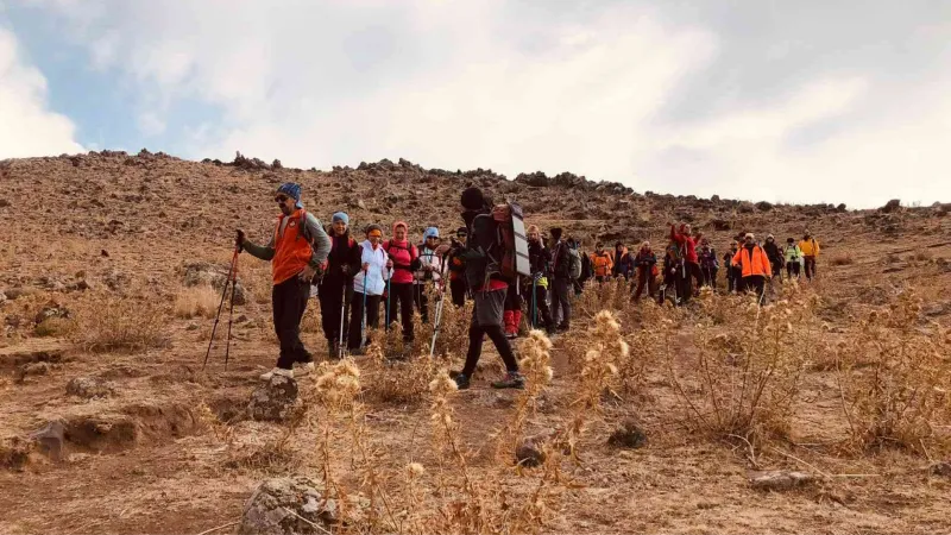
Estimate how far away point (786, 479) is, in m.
3.480
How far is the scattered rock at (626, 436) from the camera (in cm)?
430.1
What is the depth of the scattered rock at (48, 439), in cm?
434.8
